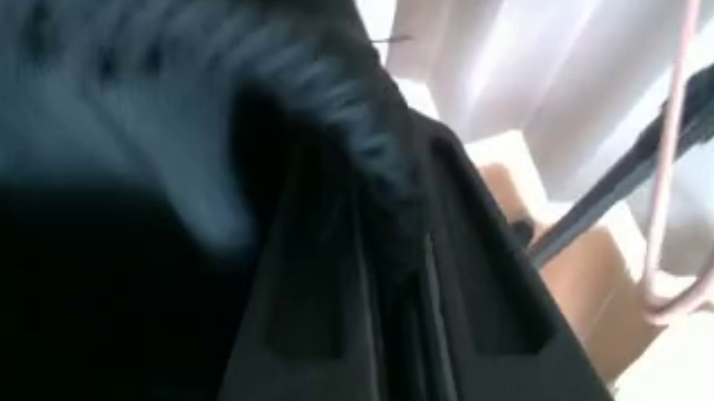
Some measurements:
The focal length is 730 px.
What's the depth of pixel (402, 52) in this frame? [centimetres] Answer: Close to 109.4 centimetres.
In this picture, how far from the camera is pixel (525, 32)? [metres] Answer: Approximately 0.884 metres.
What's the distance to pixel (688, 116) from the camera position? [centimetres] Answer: Roughly 41.6 centimetres.
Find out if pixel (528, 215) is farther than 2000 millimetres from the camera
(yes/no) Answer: No
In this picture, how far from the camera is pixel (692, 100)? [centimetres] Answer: Its depth is about 41.0 centimetres.
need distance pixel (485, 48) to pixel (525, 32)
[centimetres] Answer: I get 5.5 centimetres.
